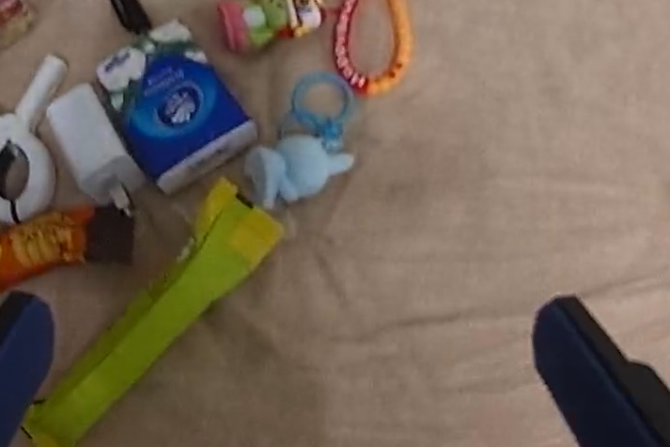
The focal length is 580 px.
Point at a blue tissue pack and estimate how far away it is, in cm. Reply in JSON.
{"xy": [179, 119], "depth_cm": 25.3}
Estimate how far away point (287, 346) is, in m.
0.232
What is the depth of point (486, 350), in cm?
22.8
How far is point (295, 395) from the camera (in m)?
0.223
